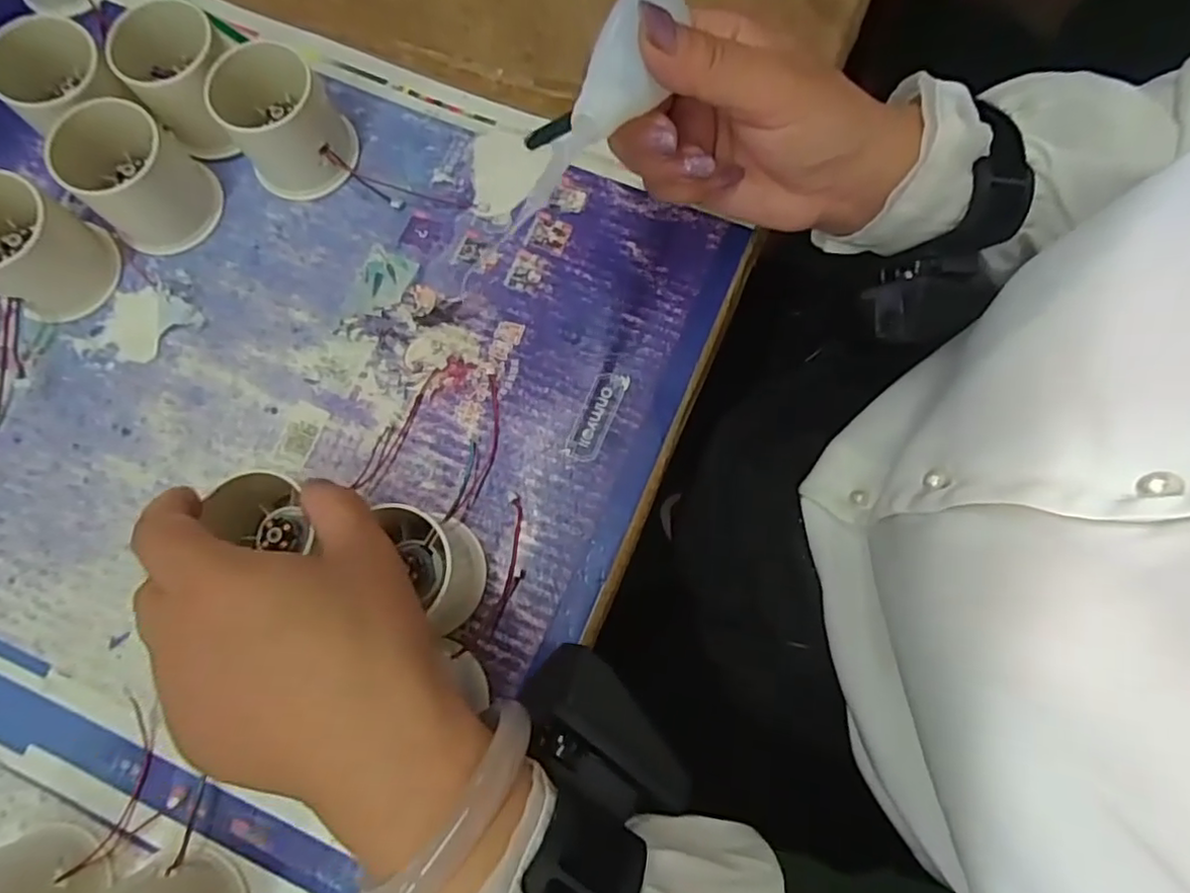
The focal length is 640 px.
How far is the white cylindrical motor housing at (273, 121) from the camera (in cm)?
32.4
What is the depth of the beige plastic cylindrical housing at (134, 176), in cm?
31.8
